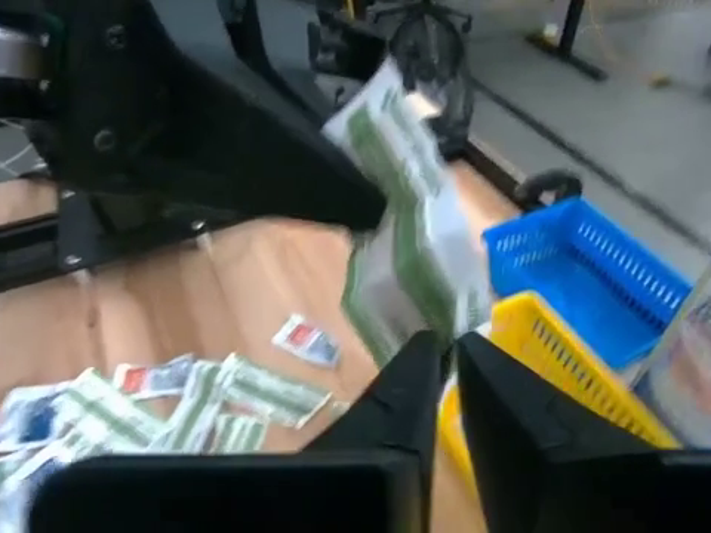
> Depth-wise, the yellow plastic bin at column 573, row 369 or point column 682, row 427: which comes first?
Point column 682, row 427
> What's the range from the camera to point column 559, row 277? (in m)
0.428 m
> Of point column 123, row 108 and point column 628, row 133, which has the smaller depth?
Point column 123, row 108
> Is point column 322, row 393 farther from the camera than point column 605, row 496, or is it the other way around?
Point column 322, row 393
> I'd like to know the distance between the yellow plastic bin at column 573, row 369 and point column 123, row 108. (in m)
0.304 m
